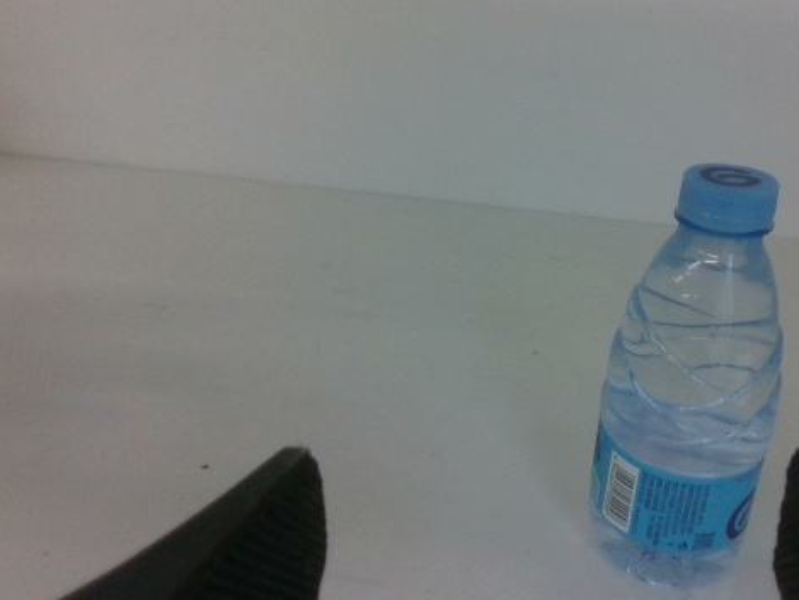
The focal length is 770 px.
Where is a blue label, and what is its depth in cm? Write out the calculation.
Pixel: (680, 513)
Edges: (596, 480), (747, 514)
Size in pixels = √((747 − 596)² + (514 − 480)²) = 155 px
Physical size ≈ 5.6 cm
Depth = focal length × physical size / size in pixels = 770 × 5.6 / 155 = 27.8 cm
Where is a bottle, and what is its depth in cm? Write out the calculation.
Pixel: (692, 386)
Edges: (610, 357), (779, 391)
Size in pixels = √((779 − 610)² + (391 − 357)²) = 172 px
Physical size ≈ 6.0 cm
Depth = focal length × physical size / size in pixels = 770 × 6.0 / 172 = 26.9 cm
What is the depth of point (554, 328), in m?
0.486
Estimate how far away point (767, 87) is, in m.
0.591
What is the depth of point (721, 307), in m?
0.251
